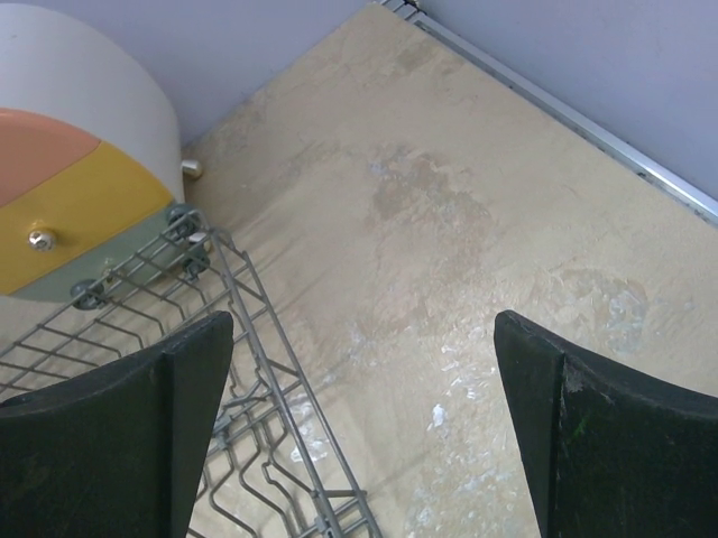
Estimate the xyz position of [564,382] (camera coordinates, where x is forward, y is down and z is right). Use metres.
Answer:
(0.097, 0.024, 0.044)

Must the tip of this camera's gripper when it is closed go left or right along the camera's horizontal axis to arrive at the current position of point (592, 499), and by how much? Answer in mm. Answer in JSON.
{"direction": "right", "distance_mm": 46}

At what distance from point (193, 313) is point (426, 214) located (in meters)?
0.266

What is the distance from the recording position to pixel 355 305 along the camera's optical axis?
40.5 centimetres

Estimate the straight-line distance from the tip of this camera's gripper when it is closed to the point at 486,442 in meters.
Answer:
0.216

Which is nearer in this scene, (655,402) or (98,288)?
(655,402)

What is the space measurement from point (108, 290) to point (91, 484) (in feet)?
1.323

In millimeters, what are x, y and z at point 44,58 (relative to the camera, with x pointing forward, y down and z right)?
(359, -178, -266)

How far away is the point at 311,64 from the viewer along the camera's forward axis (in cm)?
58.3

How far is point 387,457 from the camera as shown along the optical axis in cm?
33.7

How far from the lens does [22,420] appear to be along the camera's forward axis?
61 mm

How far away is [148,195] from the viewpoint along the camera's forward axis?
1.312ft

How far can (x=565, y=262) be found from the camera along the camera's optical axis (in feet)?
1.144

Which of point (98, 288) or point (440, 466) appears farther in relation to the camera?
point (98, 288)

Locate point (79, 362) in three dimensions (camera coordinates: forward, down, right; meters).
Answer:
(0.494, 0.099, -0.326)

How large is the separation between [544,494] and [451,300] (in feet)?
0.873

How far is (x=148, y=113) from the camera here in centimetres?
43.3

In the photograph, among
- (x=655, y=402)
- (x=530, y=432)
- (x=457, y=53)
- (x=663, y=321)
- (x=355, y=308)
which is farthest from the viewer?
(x=457, y=53)

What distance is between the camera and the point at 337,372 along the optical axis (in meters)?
0.383

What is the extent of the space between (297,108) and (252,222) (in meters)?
0.166

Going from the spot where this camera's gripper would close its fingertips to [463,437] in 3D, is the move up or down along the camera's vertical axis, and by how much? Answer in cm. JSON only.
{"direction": "down", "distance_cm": 10.4}

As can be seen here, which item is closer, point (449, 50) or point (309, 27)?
point (449, 50)

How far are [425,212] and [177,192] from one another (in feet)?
0.785

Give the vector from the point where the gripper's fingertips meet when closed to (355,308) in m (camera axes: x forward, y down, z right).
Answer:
(0.253, 0.015, -0.009)

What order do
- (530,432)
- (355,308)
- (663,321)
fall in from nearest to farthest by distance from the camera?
(530,432)
(663,321)
(355,308)

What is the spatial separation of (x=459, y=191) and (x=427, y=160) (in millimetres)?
53

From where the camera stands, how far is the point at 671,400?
0.073 meters
